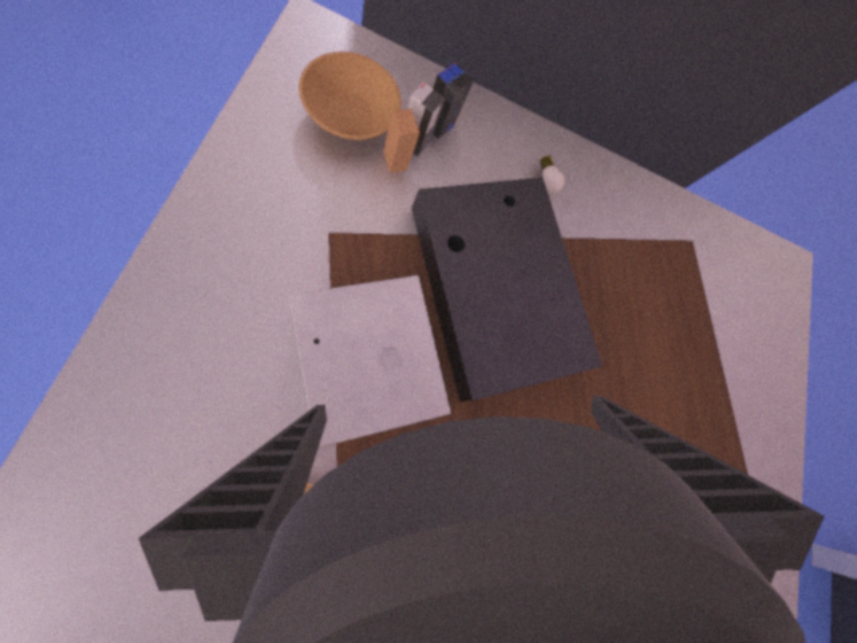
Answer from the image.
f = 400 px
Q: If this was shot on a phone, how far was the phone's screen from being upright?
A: Approximately 71 deg.
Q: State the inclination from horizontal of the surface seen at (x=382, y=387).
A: Approximately 0 deg.
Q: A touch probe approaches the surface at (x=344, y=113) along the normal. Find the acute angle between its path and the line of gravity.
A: Approximately 0 deg.
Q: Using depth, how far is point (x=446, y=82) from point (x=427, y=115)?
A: Approximately 3.8 cm.
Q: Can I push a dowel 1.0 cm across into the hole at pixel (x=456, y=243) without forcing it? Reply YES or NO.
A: YES.
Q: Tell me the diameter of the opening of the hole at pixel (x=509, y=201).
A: Approximately 1.3 cm.
